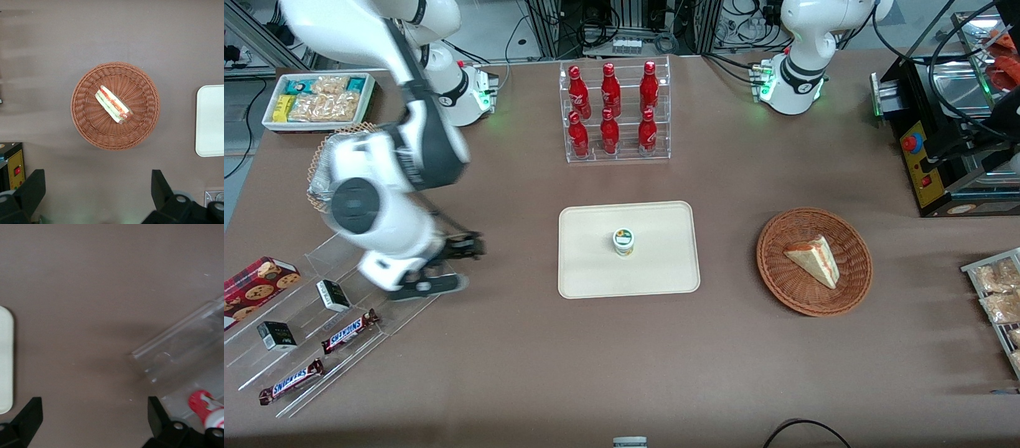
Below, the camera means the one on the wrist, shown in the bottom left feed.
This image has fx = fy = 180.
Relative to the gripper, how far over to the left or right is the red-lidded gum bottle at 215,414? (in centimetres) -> right 18.8
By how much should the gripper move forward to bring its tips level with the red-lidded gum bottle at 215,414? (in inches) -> 5.1
